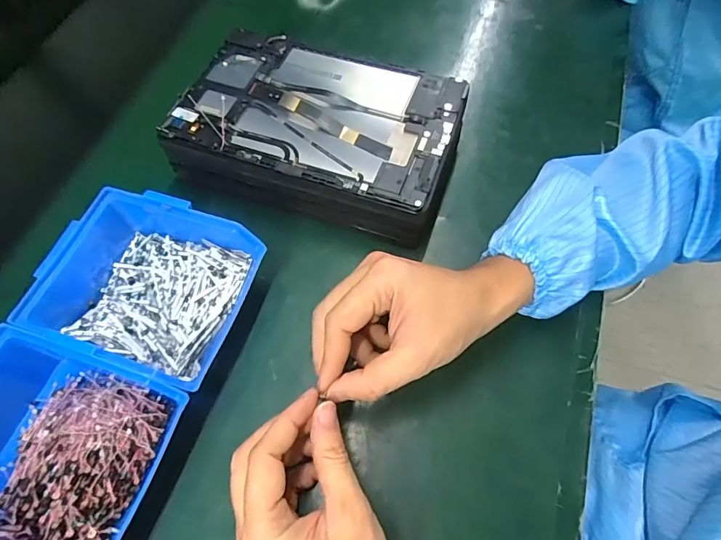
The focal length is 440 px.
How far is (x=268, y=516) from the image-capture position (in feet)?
0.738

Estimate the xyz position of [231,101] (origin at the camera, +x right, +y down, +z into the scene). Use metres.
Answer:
(-0.116, -0.152, 0.397)

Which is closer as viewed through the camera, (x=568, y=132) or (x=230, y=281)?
(x=230, y=281)

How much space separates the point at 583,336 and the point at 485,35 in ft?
1.181

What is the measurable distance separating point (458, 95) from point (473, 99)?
0.084m

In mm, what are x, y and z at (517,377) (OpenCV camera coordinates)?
(120, 83, 338)

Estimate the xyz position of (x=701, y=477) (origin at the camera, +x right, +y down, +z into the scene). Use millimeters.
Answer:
(266, 162, 344)

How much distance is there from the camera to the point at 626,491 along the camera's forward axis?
0.380 meters

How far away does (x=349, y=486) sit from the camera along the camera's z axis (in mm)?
247

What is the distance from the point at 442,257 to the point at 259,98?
0.711 ft

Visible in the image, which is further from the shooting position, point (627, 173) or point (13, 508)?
point (627, 173)

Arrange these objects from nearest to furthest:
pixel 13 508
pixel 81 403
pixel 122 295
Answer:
pixel 13 508, pixel 81 403, pixel 122 295

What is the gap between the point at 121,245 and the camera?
0.378 metres

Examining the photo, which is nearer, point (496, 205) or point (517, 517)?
point (517, 517)

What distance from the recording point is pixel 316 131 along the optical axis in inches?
14.89

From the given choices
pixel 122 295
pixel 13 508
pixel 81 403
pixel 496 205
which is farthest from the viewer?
pixel 496 205

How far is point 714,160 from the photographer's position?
1.018ft

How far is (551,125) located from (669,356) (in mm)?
899

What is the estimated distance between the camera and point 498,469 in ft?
1.018

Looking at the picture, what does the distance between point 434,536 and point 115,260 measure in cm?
32.7

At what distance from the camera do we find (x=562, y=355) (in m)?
0.342

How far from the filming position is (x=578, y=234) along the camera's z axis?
29.6cm
